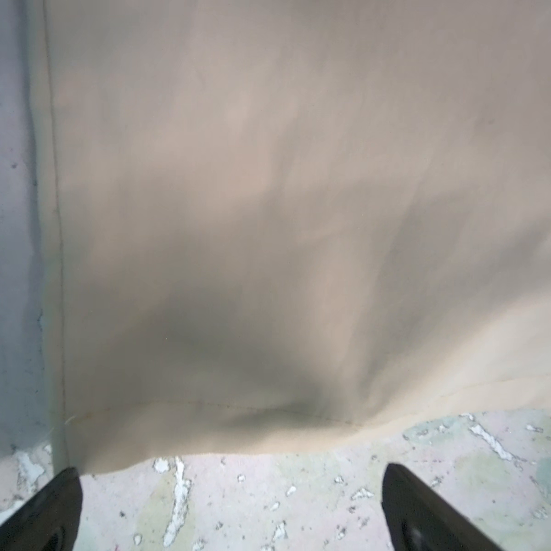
Q1. Does the hem @ [169, 430] appear on the left or right relative to the tool tip? Return JSON.
A1. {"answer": "left"}

Q2. How far ahead of the fingertips, along the gripper's axis, is the hem @ [169, 430], in cm? Return JSON.
A2. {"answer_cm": 2.6}

